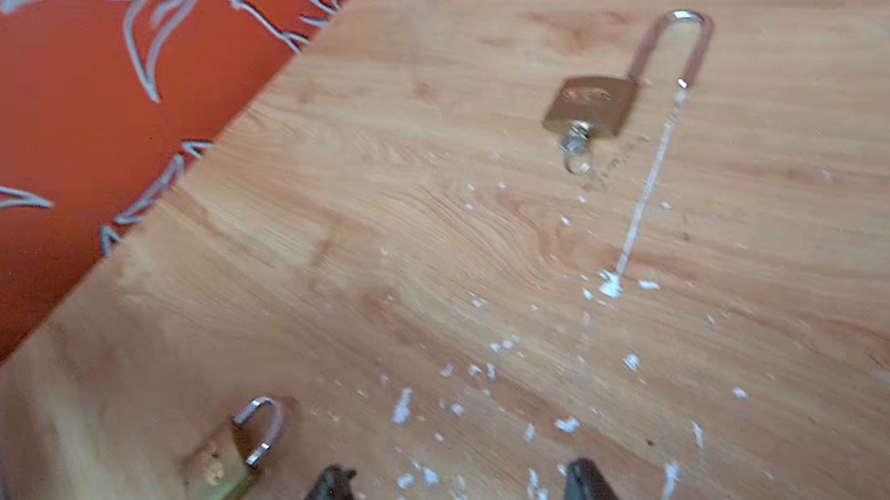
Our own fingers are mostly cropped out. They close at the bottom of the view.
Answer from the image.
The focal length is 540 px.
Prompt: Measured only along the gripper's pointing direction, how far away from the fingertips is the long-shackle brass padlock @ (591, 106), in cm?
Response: 31.0 centimetres

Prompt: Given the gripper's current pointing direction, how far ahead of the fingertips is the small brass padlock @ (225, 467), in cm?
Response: 16.4 centimetres

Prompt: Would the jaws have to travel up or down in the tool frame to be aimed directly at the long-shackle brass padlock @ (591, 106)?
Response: Down

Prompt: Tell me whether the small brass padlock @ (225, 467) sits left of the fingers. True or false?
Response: True

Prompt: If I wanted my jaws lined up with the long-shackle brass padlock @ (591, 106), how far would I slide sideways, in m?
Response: 0.101 metres right

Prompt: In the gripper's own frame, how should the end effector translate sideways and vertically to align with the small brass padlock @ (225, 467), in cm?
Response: 14.1 centimetres left, 21.3 centimetres down

